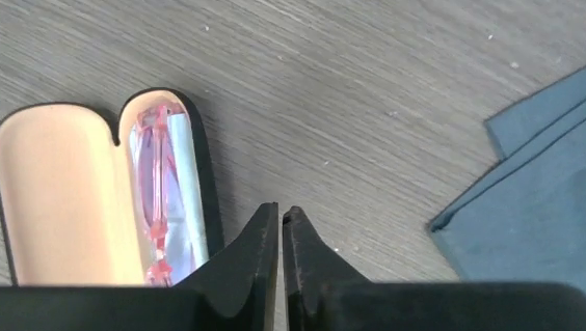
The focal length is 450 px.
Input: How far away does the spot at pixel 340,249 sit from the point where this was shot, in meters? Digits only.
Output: 0.265
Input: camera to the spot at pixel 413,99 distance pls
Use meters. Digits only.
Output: 0.261
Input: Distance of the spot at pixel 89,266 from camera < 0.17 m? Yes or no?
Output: no
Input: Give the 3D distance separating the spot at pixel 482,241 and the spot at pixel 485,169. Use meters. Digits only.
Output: 0.042
